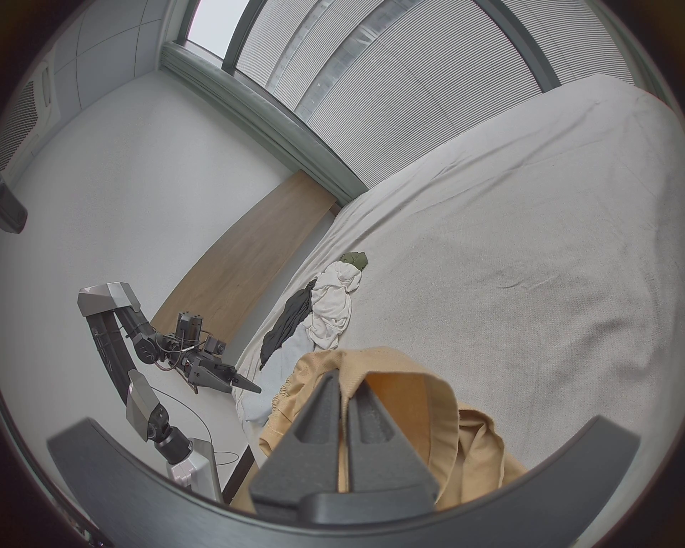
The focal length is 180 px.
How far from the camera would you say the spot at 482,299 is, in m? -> 0.214 m
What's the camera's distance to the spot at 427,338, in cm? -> 24.6 cm
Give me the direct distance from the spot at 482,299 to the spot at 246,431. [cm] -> 64.7 cm
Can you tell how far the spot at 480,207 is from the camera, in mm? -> 315 mm
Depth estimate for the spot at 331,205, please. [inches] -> 55.2 in
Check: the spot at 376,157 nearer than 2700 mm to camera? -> yes
